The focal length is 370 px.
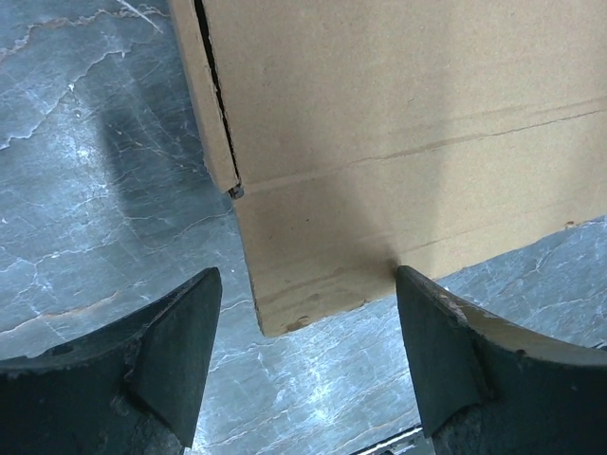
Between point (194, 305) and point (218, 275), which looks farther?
point (218, 275)

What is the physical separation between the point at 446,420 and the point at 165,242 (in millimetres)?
133

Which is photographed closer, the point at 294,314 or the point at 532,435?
the point at 532,435

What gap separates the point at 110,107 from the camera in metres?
0.14

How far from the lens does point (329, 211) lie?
126mm

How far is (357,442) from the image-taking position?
0.27 meters

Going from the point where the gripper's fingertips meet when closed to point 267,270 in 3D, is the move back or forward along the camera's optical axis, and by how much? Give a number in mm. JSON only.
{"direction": "back", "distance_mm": 22}

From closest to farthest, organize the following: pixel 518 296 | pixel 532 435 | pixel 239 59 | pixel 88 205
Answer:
pixel 532 435 < pixel 239 59 < pixel 88 205 < pixel 518 296

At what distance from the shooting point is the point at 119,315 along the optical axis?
0.17 m

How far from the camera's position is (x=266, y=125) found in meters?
0.11

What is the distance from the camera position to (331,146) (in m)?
0.12

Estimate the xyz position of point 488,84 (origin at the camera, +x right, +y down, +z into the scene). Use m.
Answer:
(0.062, -0.049, 0.127)

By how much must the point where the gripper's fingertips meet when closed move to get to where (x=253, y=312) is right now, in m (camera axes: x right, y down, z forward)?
(-0.028, 0.027, 0.051)

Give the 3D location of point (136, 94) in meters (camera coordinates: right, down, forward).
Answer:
(-0.068, -0.052, 0.144)

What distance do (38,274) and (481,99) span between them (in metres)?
0.19

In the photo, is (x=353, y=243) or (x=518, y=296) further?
(x=518, y=296)

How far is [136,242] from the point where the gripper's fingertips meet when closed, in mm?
78

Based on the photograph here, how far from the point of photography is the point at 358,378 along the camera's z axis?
0.25 metres

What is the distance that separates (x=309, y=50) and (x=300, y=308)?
0.09m

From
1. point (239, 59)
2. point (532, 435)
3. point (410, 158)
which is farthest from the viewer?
point (410, 158)

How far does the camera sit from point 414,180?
0.13 m

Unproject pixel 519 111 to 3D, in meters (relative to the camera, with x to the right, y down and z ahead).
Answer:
(0.078, -0.043, 0.137)

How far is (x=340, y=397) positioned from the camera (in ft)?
0.82

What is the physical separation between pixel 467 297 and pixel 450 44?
0.618 ft

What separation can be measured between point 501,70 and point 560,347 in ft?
0.32

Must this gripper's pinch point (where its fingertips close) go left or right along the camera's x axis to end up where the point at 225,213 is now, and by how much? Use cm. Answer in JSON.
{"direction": "left", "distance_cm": 3.7}
